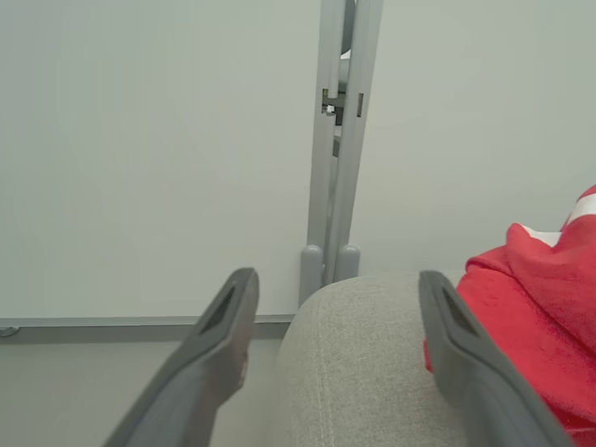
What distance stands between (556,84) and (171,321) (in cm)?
75.8

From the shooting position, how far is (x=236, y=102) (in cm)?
58.9

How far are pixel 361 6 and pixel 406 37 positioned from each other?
74 mm

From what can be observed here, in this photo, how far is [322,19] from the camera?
550 millimetres

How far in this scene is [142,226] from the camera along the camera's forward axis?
2.171ft

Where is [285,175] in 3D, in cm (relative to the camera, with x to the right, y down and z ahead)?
(-1.8, -7.5, 64.2)

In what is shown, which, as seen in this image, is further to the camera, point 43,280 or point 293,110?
point 43,280

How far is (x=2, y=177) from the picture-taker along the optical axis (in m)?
0.608

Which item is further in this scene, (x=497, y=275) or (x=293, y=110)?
(x=293, y=110)

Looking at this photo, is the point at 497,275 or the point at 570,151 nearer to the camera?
the point at 497,275

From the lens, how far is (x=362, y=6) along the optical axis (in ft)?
1.786

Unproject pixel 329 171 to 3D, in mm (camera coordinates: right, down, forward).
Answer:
(51, -83, 646)

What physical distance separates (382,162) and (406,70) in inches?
5.49

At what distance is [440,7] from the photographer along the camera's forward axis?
0.544 meters

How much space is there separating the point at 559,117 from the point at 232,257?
1.906 feet

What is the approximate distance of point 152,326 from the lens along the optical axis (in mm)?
777

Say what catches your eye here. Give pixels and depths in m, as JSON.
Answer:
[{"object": "grey post", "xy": [353, 134], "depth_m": 0.620}]

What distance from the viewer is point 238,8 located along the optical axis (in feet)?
1.763
